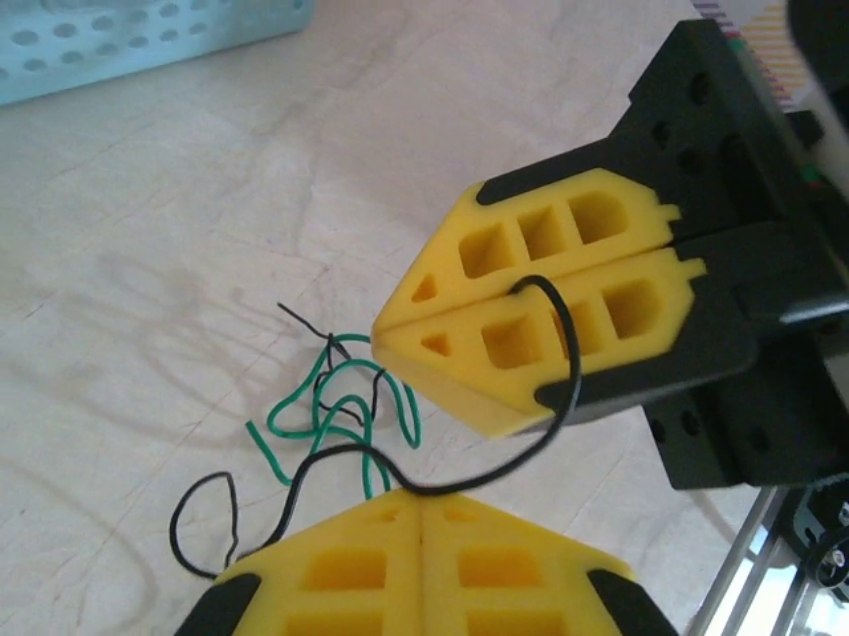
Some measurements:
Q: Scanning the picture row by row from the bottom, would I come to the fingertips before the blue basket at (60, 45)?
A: yes
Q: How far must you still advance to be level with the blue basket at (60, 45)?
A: 6.8 in
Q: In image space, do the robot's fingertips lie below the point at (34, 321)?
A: yes
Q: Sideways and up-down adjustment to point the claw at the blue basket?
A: 5.8 in left / 3.2 in up
